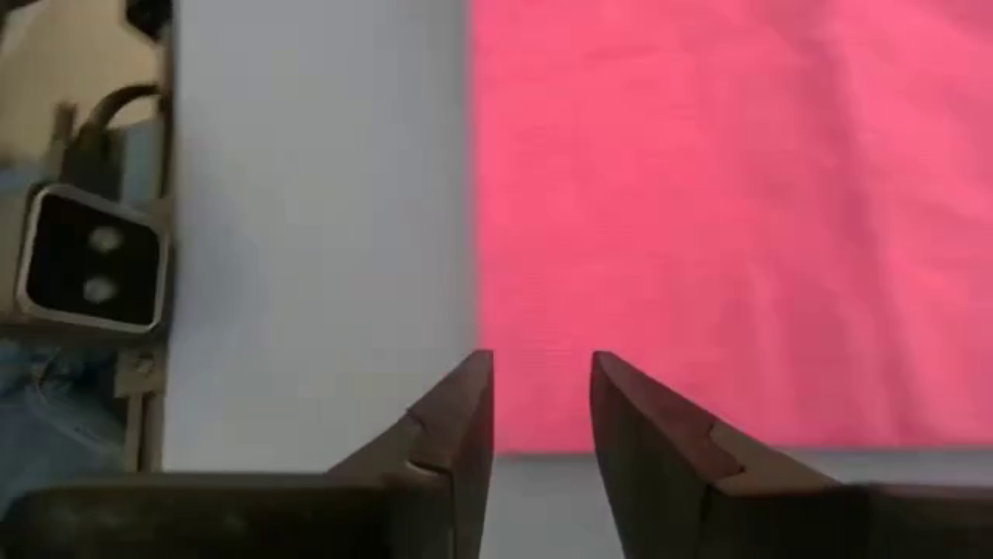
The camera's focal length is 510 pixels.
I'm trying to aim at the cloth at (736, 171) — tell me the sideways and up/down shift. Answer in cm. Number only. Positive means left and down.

[-6.2, -3.3]

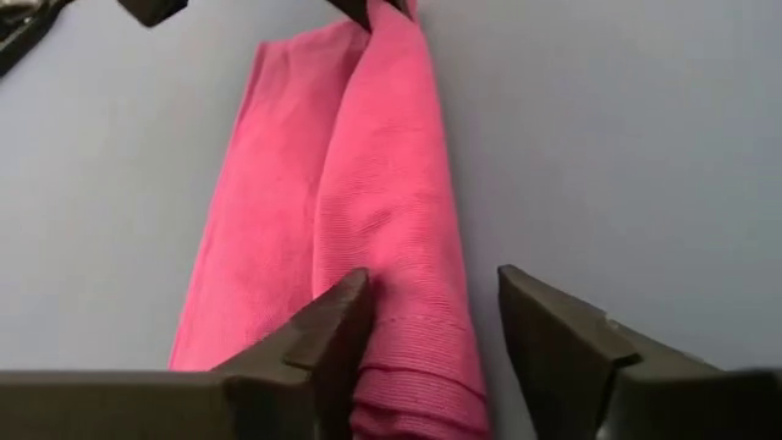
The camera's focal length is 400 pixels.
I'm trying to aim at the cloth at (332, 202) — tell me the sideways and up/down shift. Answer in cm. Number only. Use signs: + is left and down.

[3.0, -1.8]

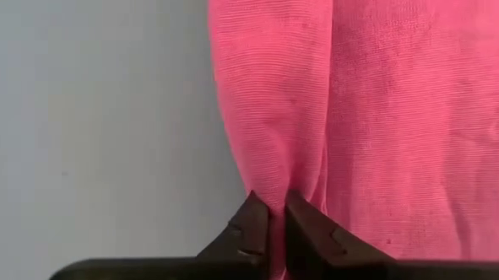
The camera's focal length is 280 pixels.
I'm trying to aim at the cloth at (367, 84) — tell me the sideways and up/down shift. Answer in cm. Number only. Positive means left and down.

[-3.7, -4.2]

